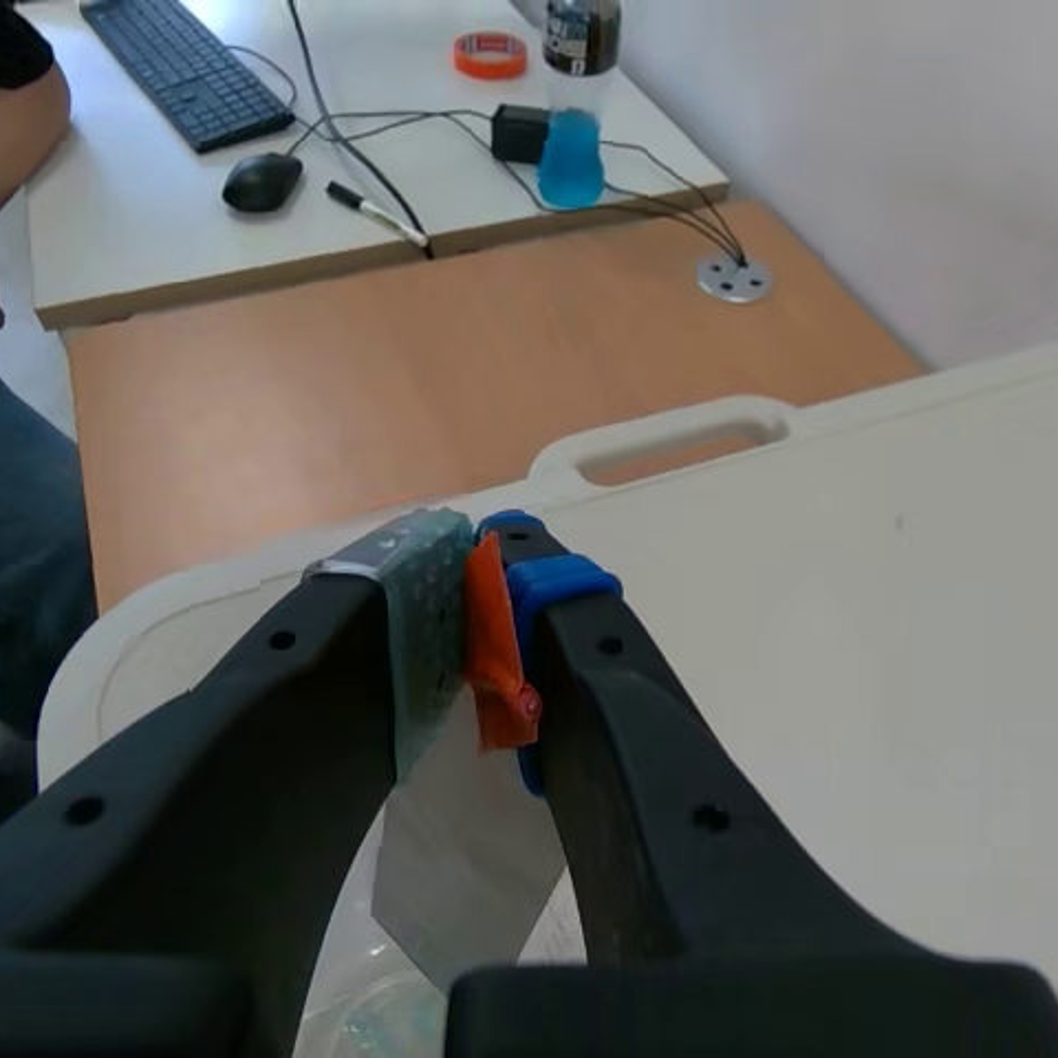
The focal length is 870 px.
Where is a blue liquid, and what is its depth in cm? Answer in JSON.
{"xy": [569, 175], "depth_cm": 85.2}
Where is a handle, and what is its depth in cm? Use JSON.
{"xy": [759, 419], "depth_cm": 40.4}
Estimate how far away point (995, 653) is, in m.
0.325
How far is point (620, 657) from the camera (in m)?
0.091
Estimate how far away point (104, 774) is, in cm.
6.8
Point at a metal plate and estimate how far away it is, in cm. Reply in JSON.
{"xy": [730, 281], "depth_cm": 82.0}
